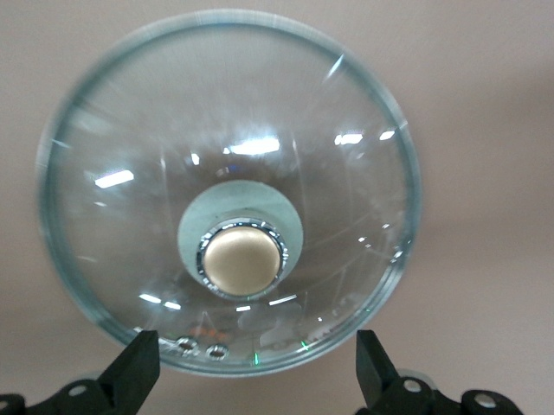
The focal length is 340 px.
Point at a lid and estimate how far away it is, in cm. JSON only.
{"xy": [130, 173], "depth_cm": 20.6}
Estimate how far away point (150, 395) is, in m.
0.252
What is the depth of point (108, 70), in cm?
18.8
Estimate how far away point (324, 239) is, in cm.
23.3
